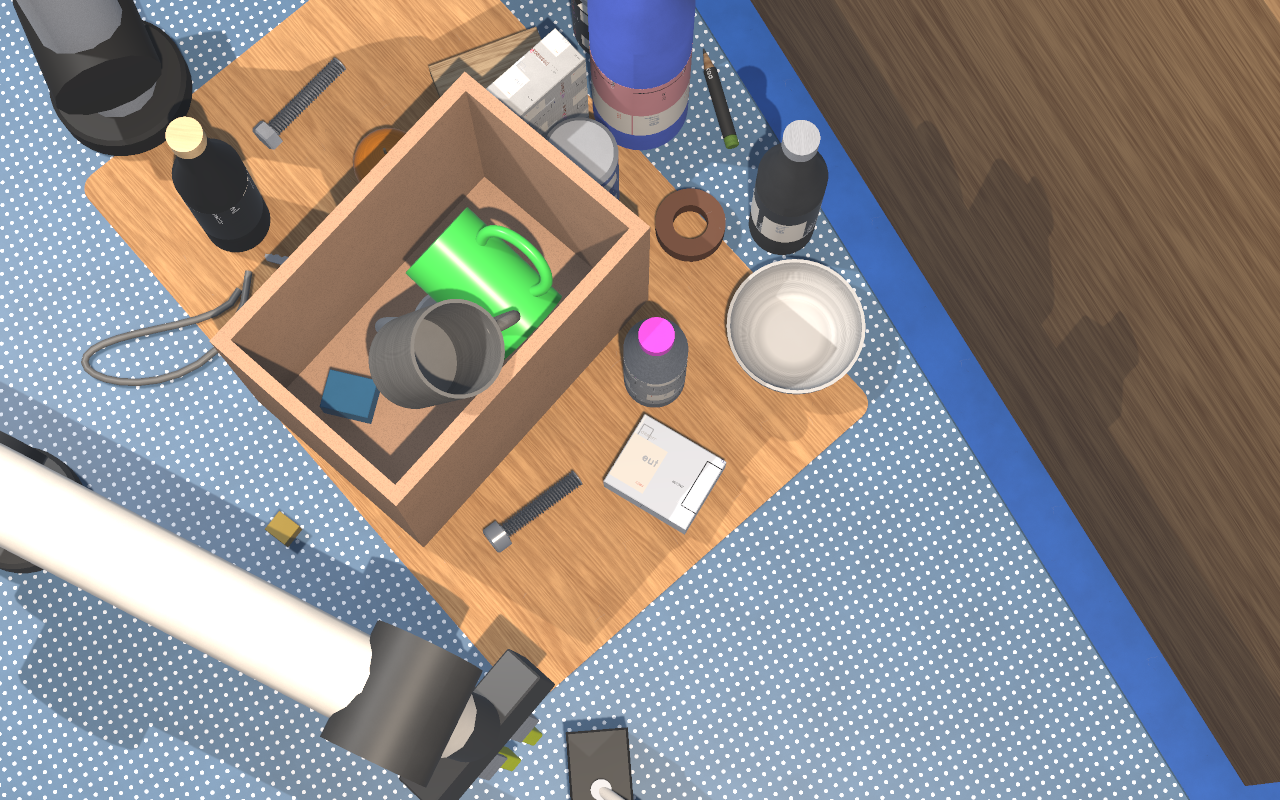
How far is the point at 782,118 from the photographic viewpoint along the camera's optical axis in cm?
263.9

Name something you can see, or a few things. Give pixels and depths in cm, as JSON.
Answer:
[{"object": "bolt", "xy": [297, 105], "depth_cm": 190.0}, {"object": "bottle", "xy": [655, 362], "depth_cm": 173.4}]

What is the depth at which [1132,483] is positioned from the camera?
2261 millimetres

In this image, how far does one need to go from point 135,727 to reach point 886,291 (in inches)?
45.75

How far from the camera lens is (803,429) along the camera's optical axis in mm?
1856

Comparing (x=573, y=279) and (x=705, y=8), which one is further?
(x=705, y=8)

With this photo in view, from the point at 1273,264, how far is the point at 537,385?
60.1 cm

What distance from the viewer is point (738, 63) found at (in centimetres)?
265.4

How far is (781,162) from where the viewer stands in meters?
1.711

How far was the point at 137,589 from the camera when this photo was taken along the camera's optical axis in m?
1.426

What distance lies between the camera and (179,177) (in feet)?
5.696

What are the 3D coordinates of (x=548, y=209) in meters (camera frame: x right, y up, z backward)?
(-0.080, 0.166, -1.821)

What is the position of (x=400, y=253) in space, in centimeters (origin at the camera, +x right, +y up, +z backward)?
(-21.3, 13.0, -185.6)

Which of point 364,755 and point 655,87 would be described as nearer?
point 364,755

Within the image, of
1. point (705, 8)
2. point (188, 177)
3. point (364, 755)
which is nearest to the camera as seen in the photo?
point (364, 755)

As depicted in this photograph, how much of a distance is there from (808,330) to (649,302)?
14.5 centimetres

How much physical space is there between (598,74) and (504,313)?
0.238 meters

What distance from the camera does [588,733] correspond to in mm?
1729
